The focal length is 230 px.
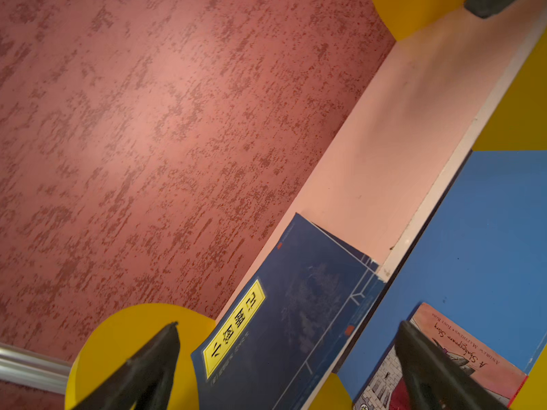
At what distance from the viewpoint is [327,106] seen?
565 millimetres

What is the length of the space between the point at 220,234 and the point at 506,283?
50.0 centimetres

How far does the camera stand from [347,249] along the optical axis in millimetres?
176

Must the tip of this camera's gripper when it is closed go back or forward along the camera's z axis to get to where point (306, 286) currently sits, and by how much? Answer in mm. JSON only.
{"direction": "forward", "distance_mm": 90}

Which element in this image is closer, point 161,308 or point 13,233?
point 161,308

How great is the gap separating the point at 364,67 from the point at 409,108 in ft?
1.420

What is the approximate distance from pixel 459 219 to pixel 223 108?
49.5 cm

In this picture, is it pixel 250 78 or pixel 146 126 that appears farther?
pixel 250 78

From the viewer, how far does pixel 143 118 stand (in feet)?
1.496

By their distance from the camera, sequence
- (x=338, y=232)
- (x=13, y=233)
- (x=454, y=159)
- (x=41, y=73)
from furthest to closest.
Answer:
(x=13, y=233), (x=41, y=73), (x=338, y=232), (x=454, y=159)

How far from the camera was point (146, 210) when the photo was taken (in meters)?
0.485

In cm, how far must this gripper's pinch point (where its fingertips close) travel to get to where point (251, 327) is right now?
13.4

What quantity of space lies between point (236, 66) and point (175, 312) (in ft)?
1.457

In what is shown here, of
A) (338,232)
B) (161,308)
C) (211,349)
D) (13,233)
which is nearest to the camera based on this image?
(338,232)

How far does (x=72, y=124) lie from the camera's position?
16.87 inches

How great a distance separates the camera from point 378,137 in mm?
251

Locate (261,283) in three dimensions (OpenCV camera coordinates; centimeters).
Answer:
(-1.1, 7.5, 23.8)

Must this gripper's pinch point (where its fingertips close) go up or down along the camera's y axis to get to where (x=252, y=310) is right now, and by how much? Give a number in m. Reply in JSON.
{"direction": "down", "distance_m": 0.045}

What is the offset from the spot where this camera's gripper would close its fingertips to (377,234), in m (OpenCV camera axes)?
(0.079, -0.028, 0.086)

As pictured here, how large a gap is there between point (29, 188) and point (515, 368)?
753 millimetres

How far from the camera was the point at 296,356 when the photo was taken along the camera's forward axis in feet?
0.517

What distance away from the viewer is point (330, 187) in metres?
0.280

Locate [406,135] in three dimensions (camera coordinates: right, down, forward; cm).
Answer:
(12.9, -6.3, 21.5)

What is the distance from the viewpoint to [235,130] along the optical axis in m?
0.507

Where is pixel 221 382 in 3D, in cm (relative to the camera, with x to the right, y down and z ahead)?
(-4.6, 14.6, 20.8)

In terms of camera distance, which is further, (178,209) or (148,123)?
(178,209)

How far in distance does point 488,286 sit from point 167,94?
0.614 m
